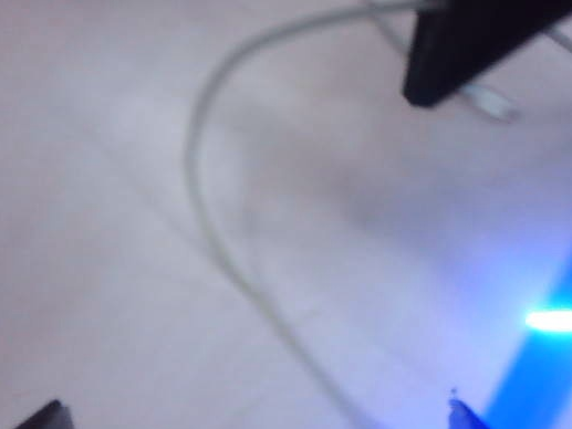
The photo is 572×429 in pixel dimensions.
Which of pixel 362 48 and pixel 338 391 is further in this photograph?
pixel 362 48

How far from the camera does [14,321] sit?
231mm

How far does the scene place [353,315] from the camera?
248mm

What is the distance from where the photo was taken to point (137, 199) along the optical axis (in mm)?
243

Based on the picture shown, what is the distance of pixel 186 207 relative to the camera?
0.804 ft

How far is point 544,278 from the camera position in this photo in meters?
0.26

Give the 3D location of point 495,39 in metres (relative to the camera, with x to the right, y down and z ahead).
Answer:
(0.059, -0.049, 0.139)

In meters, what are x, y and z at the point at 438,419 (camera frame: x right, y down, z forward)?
(0.075, 0.101, 0.246)

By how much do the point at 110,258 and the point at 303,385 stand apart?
11.0cm

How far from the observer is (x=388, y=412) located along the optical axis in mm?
244

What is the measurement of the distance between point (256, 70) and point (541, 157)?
0.16 meters

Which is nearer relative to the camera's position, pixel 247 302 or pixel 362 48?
pixel 247 302

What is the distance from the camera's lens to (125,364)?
0.23 meters

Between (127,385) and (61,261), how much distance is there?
0.06 meters

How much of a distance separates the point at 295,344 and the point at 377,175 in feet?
0.31

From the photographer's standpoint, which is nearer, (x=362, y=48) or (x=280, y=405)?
(x=280, y=405)

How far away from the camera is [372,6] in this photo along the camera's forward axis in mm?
269

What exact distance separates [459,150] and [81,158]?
190mm

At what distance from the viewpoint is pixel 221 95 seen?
253mm

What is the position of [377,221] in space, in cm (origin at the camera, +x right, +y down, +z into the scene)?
(4.7, 0.4, 25.5)

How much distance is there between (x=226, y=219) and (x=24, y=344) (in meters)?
0.10
